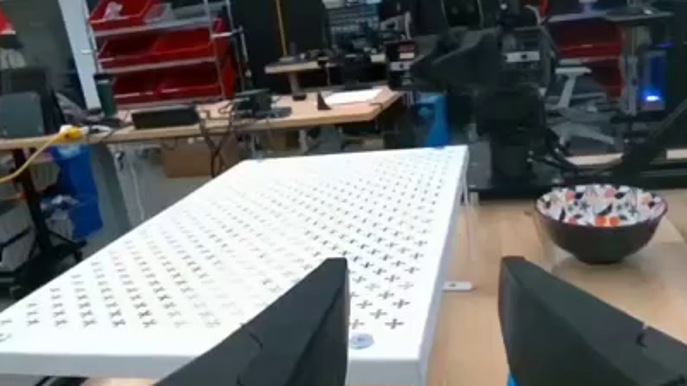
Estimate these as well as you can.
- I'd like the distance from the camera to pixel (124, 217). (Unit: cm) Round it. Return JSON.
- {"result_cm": 317}
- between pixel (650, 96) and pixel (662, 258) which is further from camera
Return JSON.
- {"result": "pixel (650, 96)"}
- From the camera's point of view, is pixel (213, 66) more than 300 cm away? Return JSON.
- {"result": true}
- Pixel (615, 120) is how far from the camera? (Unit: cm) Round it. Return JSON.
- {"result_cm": 339}
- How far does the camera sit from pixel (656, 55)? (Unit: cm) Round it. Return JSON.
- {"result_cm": 347}
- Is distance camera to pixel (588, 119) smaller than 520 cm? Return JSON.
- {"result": true}
